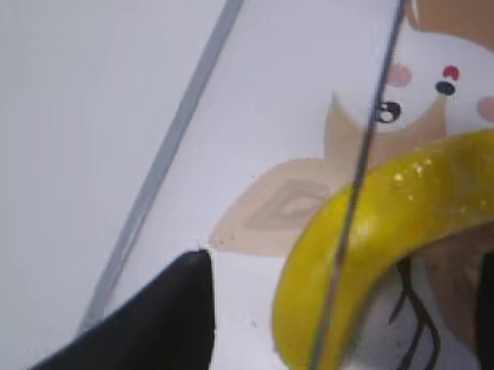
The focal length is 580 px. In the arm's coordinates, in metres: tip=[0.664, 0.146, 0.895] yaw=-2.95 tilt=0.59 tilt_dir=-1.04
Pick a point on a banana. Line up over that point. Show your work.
Banana: pixel (483, 183)
Where the gripper would land: (399, 279)
Offset right in the image ≈ 0.032 m
Offset up in the image ≈ 0.034 m
Image right, in the arm's axes = (cos(yaw), sin(yaw)) = (cos(-2.95), sin(-2.95)) = (-0.982, -0.190)
Image up, in the arm's axes = (-sin(yaw), cos(yaw)) = (0.190, -0.982)
Move = offset right × image right + offset up × image up = 0.032 × (-0.982, -0.190) + 0.034 × (0.190, -0.982) = (-0.025, -0.039) m
Goal = tip + move = (0.664, 0.146) + (-0.025, -0.039) = (0.639, 0.107) m
Length of the move = √((-0.025)² + (-0.039)²) = 0.046 m
Lined up before moving (within 0.02 m)? 0.046 ≥ 0.02, so no
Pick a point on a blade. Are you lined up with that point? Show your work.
Blade: pixel (362, 160)
Where the gripper would land: (399, 279)
Offset right in the image ≈ -0.014 m
Offset up in the image ≈ 0.048 m
Image right, in the arm's axes = (cos(yaw), sin(yaw)) = (cos(-2.95), sin(-2.95)) = (-0.982, -0.190)
Image up, in the arm's axes = (-sin(yaw), cos(yaw)) = (0.190, -0.982)
Move = offset right × image right + offset up × image up = -0.014 × (-0.982, -0.190) + 0.048 × (0.190, -0.982) = (0.023, -0.044) m
Goal = tip + move = (0.664, 0.146) + (0.023, -0.044) = (0.687, 0.102) m
Length of the move = √(0.023² + (-0.044)²) = 0.050 m
Lined up (within 0.02 m)? 0.050 ≥ 0.02, so no
